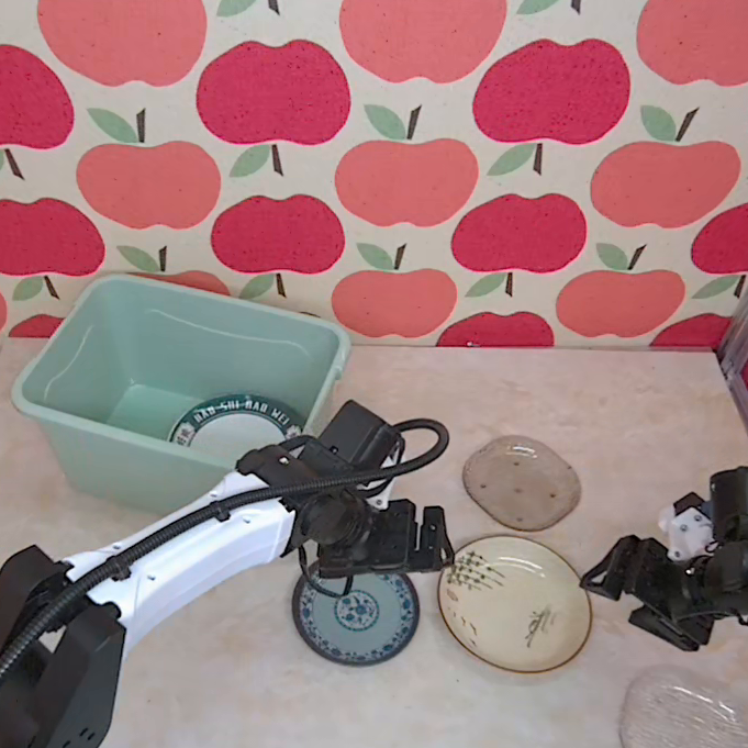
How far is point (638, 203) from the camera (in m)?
1.086
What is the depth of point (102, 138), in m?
1.005
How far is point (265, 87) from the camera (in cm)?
96.9
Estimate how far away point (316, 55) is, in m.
0.939
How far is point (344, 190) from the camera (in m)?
1.070
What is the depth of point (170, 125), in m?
1.000
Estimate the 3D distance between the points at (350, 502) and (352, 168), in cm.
51.6
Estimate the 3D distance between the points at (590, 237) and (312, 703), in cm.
73.6
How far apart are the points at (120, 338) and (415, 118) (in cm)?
47.5
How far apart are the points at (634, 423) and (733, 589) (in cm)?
51.1
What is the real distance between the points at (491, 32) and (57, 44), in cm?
49.8
